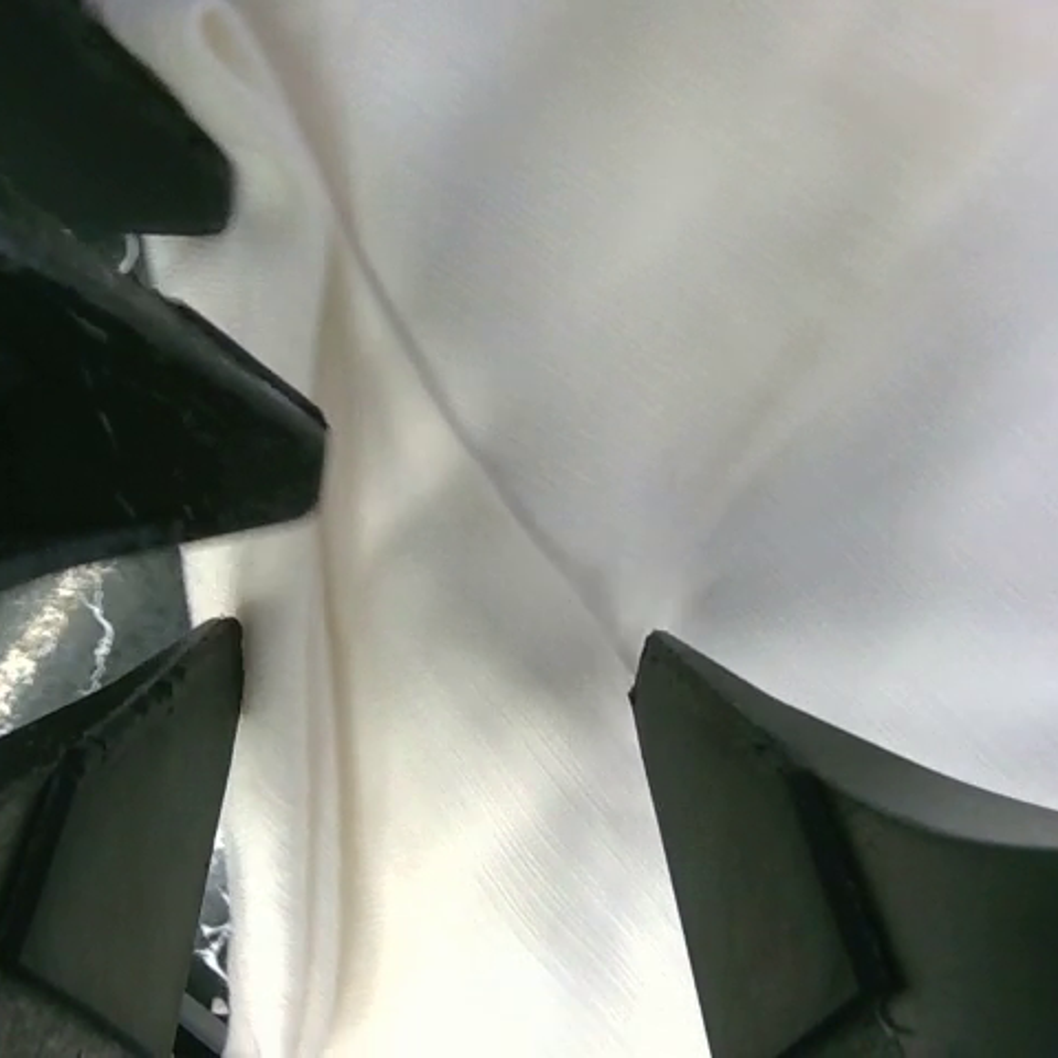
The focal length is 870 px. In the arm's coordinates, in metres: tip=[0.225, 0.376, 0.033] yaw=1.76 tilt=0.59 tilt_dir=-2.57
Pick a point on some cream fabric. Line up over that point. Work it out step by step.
Cream fabric: pixel (702, 320)
Going straight down, the gripper lands at: (448, 617)
Error right in the image: about 0.042 m
Error up in the image: about 0.054 m
Image right, in the arm's axes = (cos(yaw), sin(yaw)) = (cos(1.76), sin(1.76)) = (-0.188, 0.982)
Image up, in the arm's axes = (-sin(yaw), cos(yaw)) = (-0.982, -0.188)
Move = error right * image right + error up * image up = 0.042 * (-0.188, 0.982) + 0.054 * (-0.982, -0.188) = (-0.061, 0.031) m
Target = tip + move = (0.225, 0.376) + (-0.061, 0.031) = (0.164, 0.407) m
Distance to move = sqrt((-0.061)^2 + 0.031^2) = 0.068 m
Already lined up (within 0.02 m)? 0.068 >= 0.02, so no
